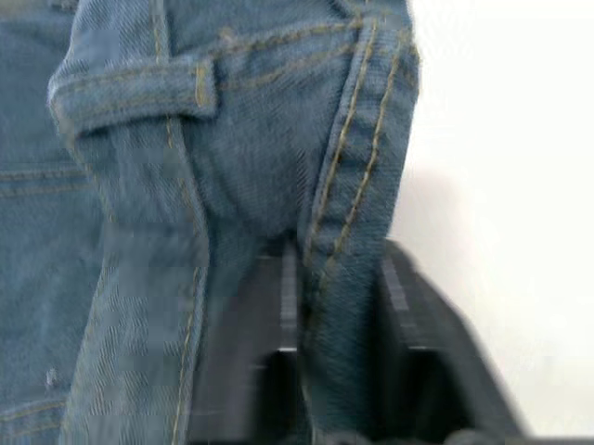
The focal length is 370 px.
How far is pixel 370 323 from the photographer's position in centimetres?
7.4

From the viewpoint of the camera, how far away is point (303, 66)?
0.283ft

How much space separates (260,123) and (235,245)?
0.03m

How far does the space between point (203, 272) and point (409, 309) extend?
0.06 m

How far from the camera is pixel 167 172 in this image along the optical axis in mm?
93

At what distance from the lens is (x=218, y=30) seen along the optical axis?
0.09 meters

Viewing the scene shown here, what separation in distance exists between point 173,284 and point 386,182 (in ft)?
0.20

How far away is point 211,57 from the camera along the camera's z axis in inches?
3.55

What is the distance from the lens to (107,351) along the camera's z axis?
0.316ft

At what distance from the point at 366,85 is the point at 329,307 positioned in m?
0.05

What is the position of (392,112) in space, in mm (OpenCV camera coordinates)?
(21, -24, 81)

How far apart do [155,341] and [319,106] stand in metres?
0.07

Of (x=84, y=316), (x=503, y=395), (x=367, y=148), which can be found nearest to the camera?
(x=503, y=395)

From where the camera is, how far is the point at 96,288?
0.12 meters

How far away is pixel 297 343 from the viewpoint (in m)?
0.06

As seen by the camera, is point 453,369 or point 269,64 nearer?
point 453,369

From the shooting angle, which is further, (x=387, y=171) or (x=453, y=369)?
(x=387, y=171)

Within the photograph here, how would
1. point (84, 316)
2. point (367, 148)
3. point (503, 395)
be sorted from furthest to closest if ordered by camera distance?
point (84, 316) > point (367, 148) > point (503, 395)

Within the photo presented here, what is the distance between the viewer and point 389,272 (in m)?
0.07

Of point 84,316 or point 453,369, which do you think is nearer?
point 453,369

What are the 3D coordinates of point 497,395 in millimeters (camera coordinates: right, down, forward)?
(31, 27, 56)

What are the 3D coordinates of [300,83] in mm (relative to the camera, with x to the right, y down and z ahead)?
(1, -32, 86)

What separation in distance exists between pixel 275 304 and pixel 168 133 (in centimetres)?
5.3
